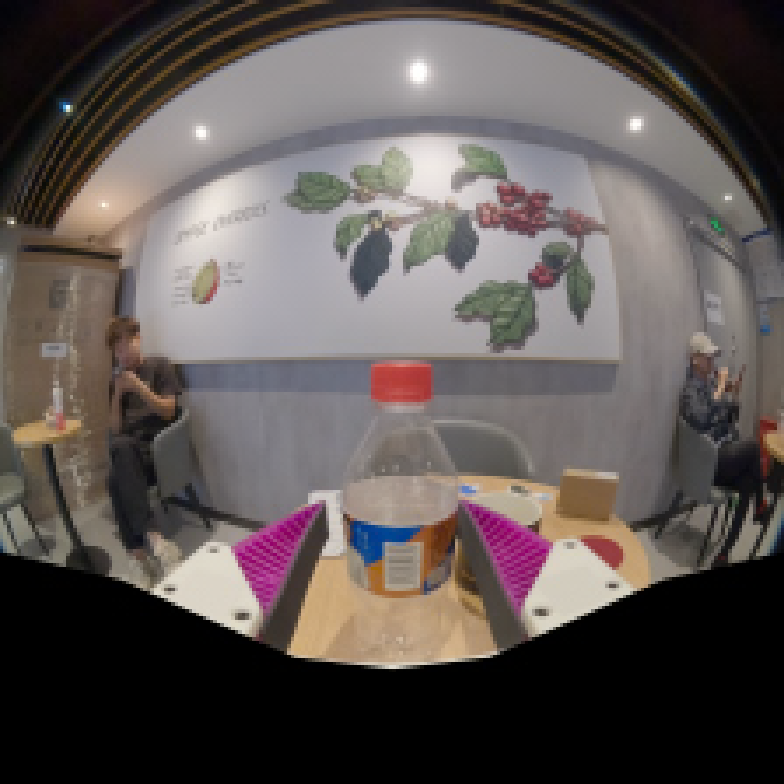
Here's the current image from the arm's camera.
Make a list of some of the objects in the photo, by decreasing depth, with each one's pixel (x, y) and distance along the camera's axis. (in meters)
1. coffee cherry wall picture: [208, 278]; 1.437 m
2. coffee cherry wall picture: [379, 194]; 1.265 m
3. gray chair: [173, 460]; 1.231 m
4. gray chair: [474, 446]; 1.208 m
5. brown cardboard box: [589, 495]; 0.400 m
6. red round coaster: [603, 547]; 0.304 m
7. white bowl: [519, 509]; 0.299 m
8. round wooden table: [327, 614]; 0.241 m

